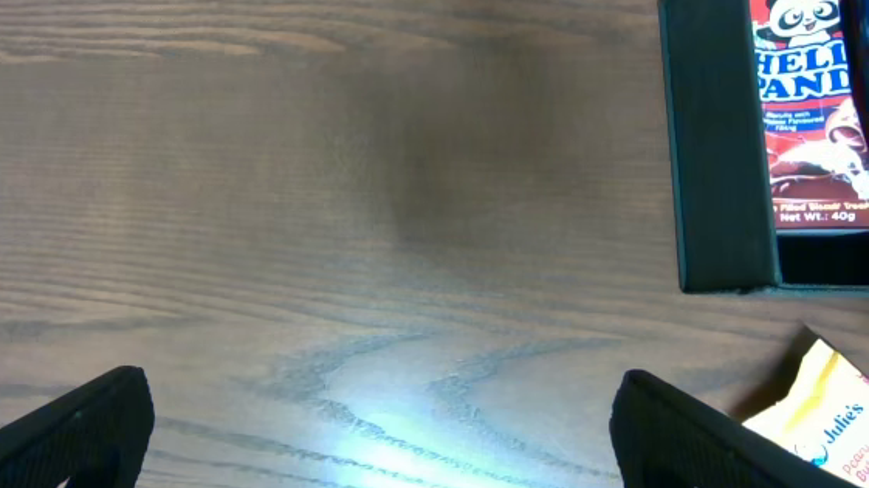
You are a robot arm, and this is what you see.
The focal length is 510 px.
<question>By how much, and which way, is the packet located at (815, 423) off to the side of the gripper?</question>
<answer>Laterally, the packet located at (815, 423) lies away from the gripper tips by 21.8 cm to the right.</answer>
<question>Looking at this wrist-camera photo, should the end effector go up or down to be pointed right at the packet located at (815, 423)?</question>
<answer>Judging by the wrist camera, the tool tip reaches alignment with the packet located at (815, 423) by moving down.</answer>
